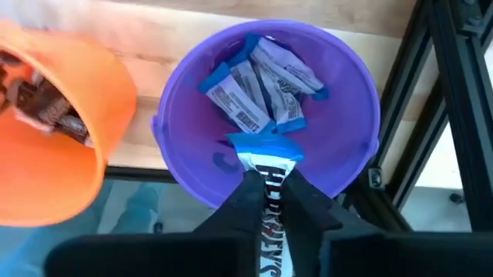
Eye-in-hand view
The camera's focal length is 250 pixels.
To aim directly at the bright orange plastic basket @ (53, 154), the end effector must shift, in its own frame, down.
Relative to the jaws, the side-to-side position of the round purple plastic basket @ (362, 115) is 3 in right.
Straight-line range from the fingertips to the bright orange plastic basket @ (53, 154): 10 in.
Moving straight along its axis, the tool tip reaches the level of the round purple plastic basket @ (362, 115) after 3 in.
